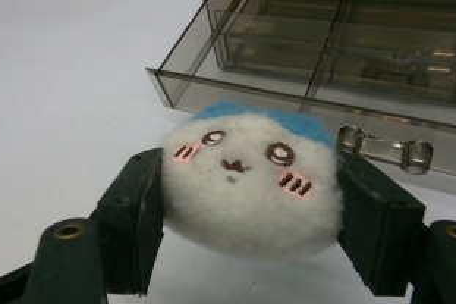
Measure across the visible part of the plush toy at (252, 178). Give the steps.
Physical size ≈ 4.5 cm
Endpoints: (252, 107), (252, 257)
Apparent size = 257 − 107 = 150 px
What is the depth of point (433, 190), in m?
0.161
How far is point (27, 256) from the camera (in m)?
0.180
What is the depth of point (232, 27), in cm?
21.1
